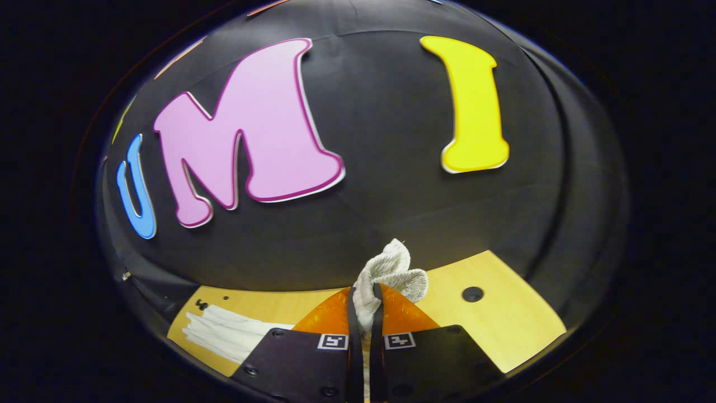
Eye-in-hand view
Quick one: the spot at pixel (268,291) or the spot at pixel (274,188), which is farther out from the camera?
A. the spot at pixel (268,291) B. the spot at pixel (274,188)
A

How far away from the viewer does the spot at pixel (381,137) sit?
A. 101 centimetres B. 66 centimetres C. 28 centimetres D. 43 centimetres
C

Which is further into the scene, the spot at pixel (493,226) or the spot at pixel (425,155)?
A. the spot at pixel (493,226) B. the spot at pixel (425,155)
A

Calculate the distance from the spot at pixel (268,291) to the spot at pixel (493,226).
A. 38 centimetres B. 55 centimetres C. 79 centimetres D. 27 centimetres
C

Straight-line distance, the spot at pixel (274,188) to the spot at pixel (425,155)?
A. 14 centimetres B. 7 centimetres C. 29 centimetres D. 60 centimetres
C

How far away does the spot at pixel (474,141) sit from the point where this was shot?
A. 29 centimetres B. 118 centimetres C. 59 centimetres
A

